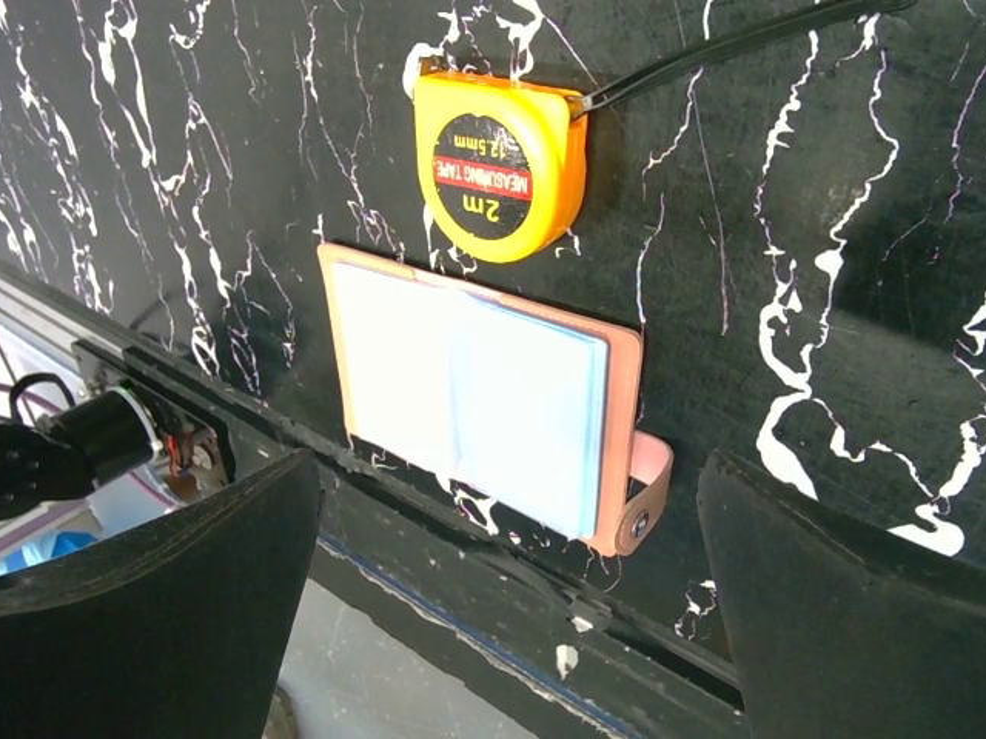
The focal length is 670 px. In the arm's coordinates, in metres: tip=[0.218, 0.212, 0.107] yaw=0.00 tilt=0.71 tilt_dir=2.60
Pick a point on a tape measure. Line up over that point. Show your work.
Tape measure: pixel (498, 127)
Where the gripper would land: (681, 314)
Offset right in the image ~ -0.055 m
Offset up in the image ~ 0.056 m
Image right, in the arm's axes = (cos(yaw), sin(yaw)) = (cos(0.00), sin(0.00)) = (1.000, 0.000)
Image up, in the arm's axes = (-sin(yaw), cos(yaw)) = (0.000, 1.000)
Move = offset right * image right + offset up * image up = -0.055 * (1.000, 0.000) + 0.056 * (0.000, 1.000) = (-0.055, 0.056) m
New position = tip + move = (0.218, 0.212) + (-0.055, 0.056) = (0.163, 0.268) m
Distance to move = sqrt((-0.055)**2 + 0.056**2) = 0.078 m
Lined up before moving (within 0.02 m)? 0.078 >= 0.02, so no
